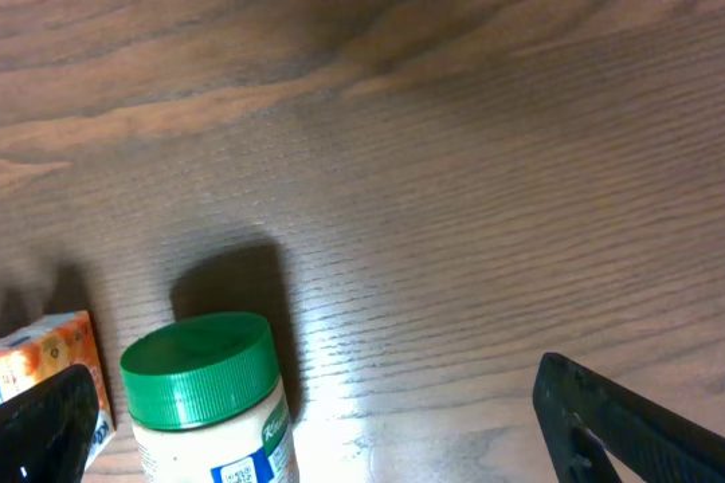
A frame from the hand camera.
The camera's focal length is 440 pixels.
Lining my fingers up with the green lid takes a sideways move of 0.039 m left.
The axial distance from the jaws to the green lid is 0.055 m.
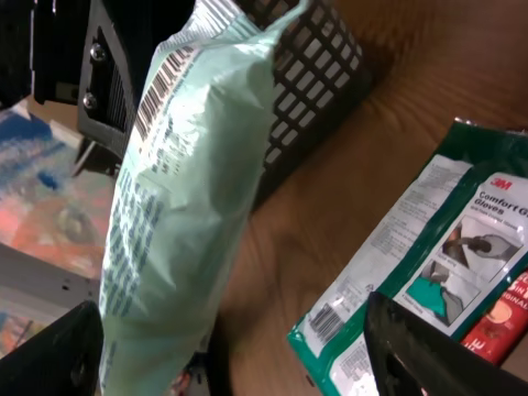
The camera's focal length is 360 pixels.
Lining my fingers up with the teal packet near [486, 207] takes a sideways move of 0.218 m right.
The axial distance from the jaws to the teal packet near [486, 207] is 0.196 m.
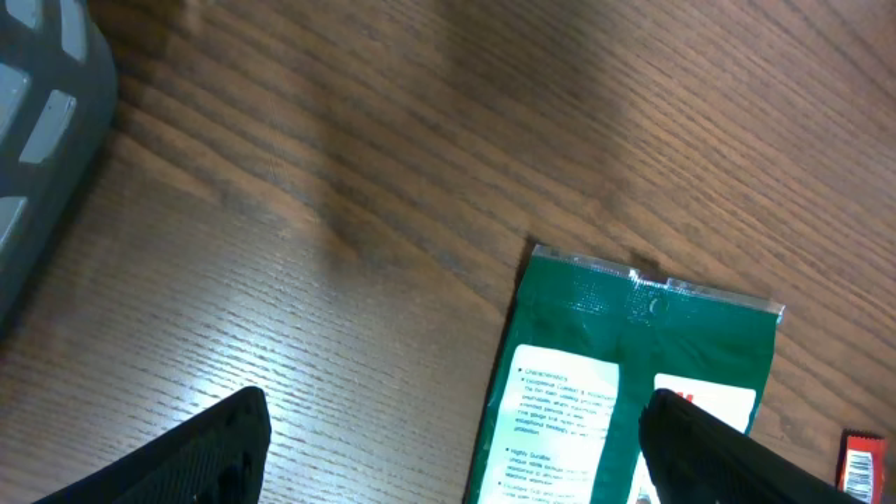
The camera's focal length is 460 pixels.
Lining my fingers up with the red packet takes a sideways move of 0.233 m right.
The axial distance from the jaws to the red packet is 0.105 m.
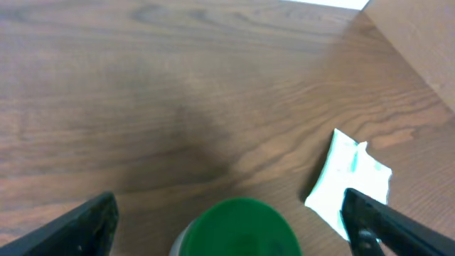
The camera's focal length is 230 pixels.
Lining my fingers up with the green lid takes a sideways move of 0.008 m right.
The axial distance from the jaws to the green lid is 0.020 m.
